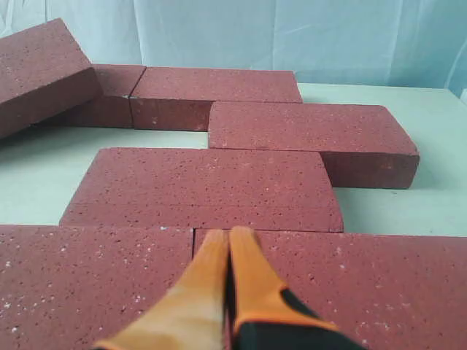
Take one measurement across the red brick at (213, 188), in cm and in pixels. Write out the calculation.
Physical span ≈ 23.5 cm
Edges: (80, 185), (332, 192)
Apparent span = √((332 - 80)² + (192 - 185)²) = 252 px
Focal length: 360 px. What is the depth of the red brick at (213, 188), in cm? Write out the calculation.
Distance from the camera = focal length · physical span / apparent span = 360 · 23.5 / 252 = 33.6 cm
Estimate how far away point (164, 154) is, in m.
0.382
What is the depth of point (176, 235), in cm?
28.6
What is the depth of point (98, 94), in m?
0.488
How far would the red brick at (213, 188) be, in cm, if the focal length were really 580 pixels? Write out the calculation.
Distance from the camera = focal length · physical span / apparent span = 580 · 23.5 / 252 = 54.1 cm
